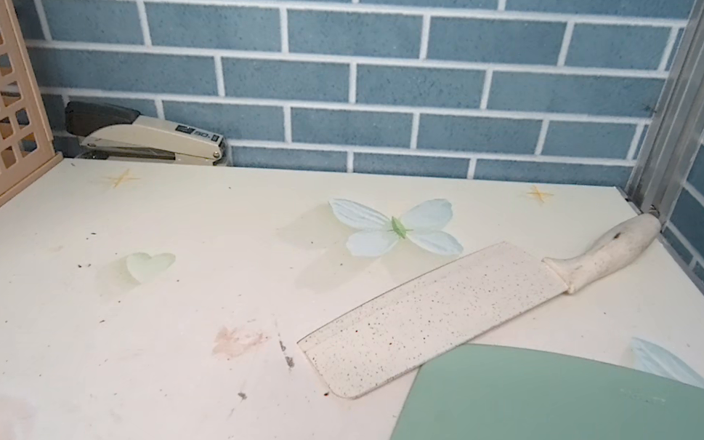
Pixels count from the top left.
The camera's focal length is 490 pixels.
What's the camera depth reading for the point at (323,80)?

Roughly 0.461 m from the viewpoint.

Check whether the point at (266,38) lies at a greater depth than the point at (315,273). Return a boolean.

True

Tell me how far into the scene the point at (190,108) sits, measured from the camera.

Close to 0.477 m.

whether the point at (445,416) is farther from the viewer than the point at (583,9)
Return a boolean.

False

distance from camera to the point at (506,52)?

Looks like 0.441 m.

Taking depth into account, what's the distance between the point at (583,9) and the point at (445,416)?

The distance is about 0.343 m.

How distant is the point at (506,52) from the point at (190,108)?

About 0.297 m, straight-line.

